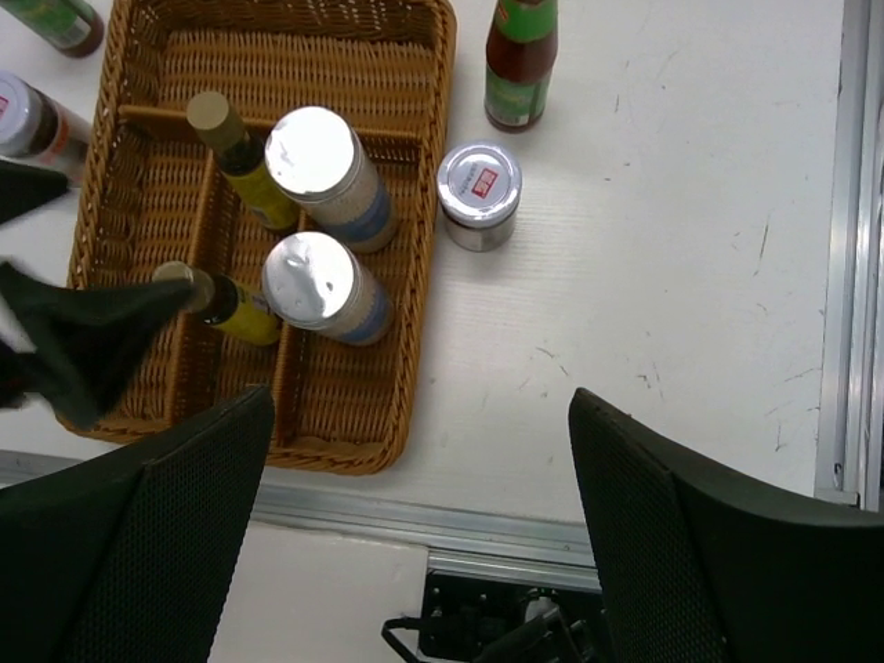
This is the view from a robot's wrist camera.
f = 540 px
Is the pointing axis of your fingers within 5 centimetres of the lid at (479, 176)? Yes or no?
No
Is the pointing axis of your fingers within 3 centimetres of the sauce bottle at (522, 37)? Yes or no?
No
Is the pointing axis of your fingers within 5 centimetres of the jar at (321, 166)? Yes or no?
No
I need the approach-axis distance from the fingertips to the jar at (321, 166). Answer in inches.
8.2 inches
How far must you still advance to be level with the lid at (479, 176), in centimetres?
25.3 centimetres
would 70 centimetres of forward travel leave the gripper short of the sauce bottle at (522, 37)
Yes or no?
No
